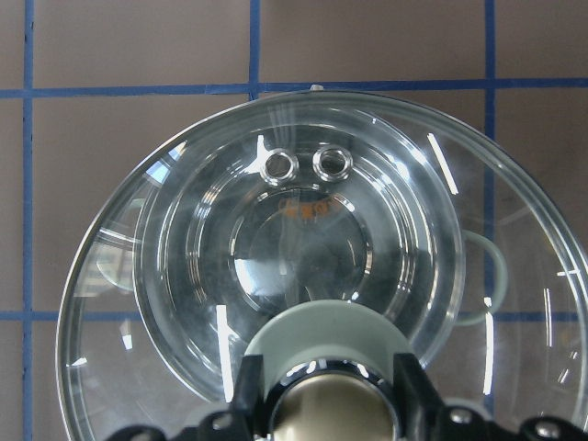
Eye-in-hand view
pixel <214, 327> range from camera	273 mm
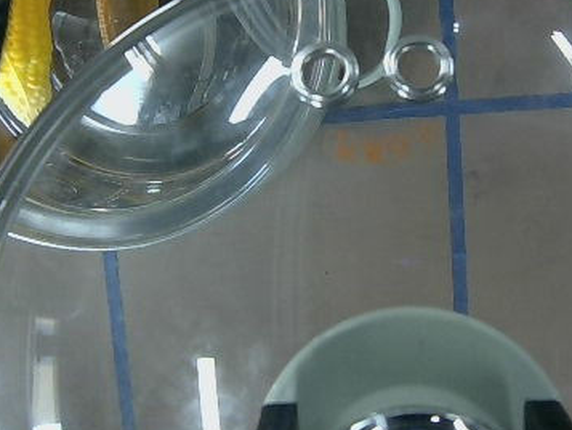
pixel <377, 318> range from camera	162 mm
